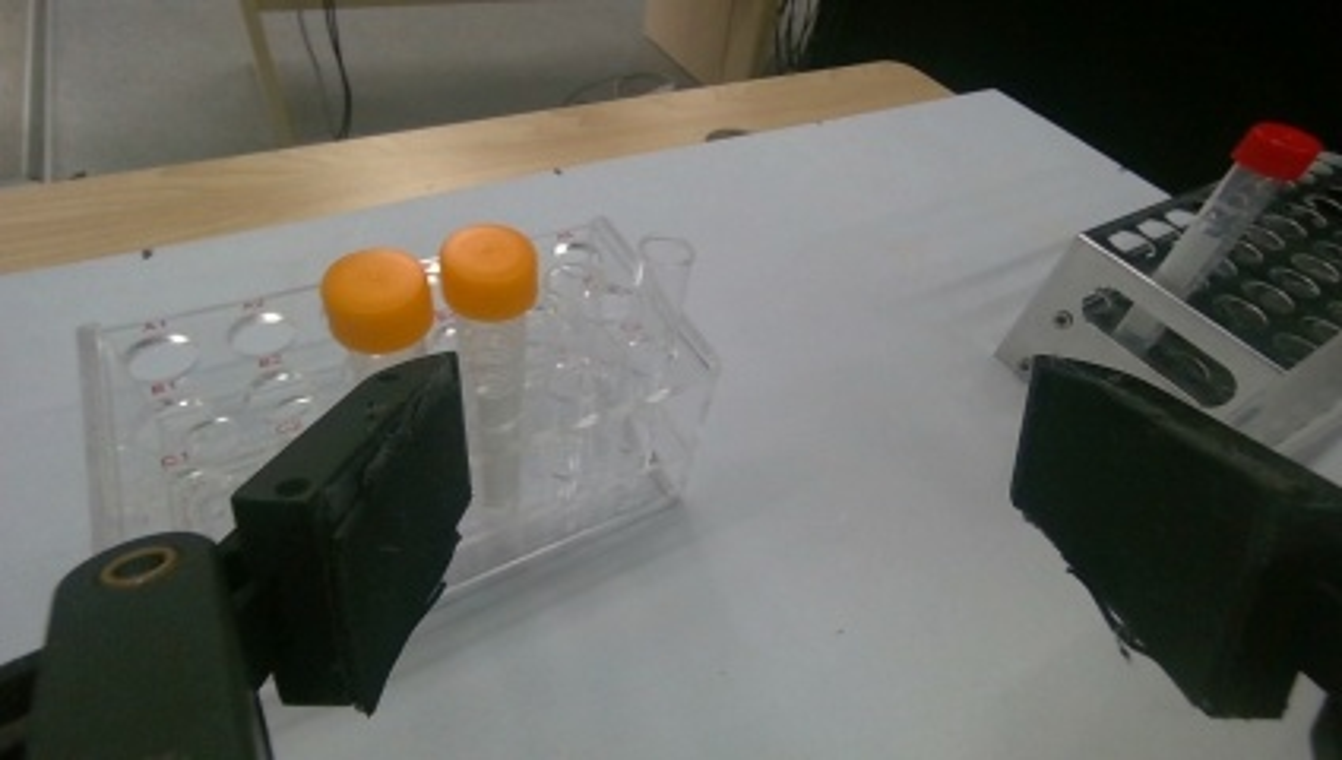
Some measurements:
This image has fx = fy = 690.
distance from the red cap at pixel [1280, 150] to the orange-capped plastic tube at pixel [375, 283]	28.3 cm
